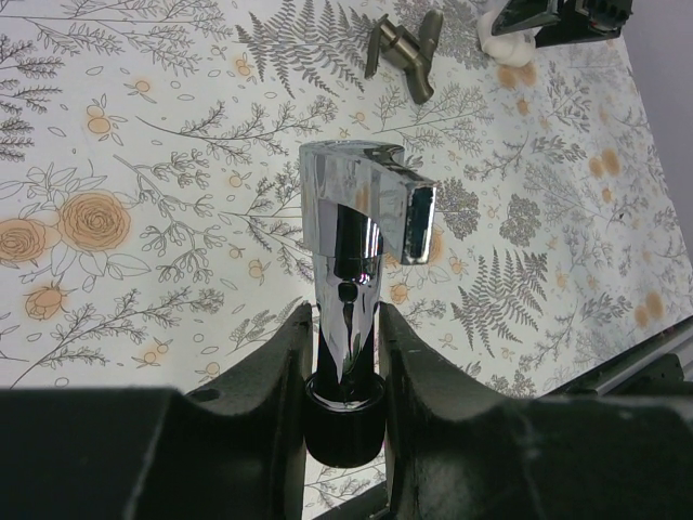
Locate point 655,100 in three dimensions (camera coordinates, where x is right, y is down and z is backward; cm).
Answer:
(48.9, -26.0, -67.8)

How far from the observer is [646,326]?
1.799 ft

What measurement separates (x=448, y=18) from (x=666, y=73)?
439mm

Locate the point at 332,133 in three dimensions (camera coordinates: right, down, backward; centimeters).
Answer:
(-1.7, -11.0, -36.6)

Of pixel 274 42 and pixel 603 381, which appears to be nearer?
pixel 274 42

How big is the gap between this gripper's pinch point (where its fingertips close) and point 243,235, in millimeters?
185

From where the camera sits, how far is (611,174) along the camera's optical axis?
570 mm

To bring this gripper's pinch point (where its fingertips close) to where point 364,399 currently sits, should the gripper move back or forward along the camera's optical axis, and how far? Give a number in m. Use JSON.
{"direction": "back", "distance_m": 0.035}

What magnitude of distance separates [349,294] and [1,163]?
0.836 ft

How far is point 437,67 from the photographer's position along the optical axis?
0.443 meters

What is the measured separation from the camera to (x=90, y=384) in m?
0.251

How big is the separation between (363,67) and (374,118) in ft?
0.167

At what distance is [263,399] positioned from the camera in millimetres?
71

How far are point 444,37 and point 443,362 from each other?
17.93 inches

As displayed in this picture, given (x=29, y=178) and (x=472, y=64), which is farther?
(x=472, y=64)

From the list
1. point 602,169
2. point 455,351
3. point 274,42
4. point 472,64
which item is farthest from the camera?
point 602,169

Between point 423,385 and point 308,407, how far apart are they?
4.6 centimetres

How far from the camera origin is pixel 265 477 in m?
0.062

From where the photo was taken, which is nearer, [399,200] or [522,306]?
[399,200]

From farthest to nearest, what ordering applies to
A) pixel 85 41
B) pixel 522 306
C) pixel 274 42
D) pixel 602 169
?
pixel 602 169 → pixel 522 306 → pixel 274 42 → pixel 85 41

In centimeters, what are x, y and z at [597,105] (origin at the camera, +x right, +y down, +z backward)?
(33.9, -21.6, -58.4)

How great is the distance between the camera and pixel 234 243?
308mm

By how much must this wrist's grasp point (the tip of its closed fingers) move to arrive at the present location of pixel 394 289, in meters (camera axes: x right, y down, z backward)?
(0.038, 0.005, -0.219)

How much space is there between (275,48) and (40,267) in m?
0.241

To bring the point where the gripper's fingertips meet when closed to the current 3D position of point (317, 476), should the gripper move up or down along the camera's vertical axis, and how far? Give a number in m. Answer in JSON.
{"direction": "down", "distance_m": 0.137}

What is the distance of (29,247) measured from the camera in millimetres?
249

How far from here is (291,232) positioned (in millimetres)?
331
